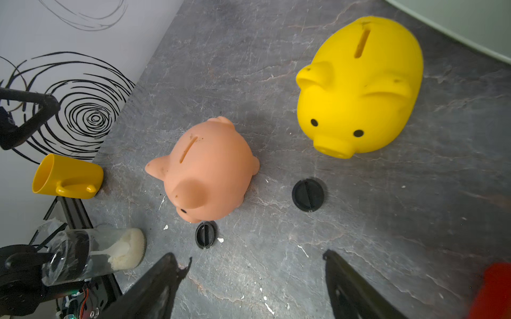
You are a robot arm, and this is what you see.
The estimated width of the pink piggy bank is 9.8 cm.
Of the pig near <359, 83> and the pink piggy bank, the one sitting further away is the pink piggy bank.
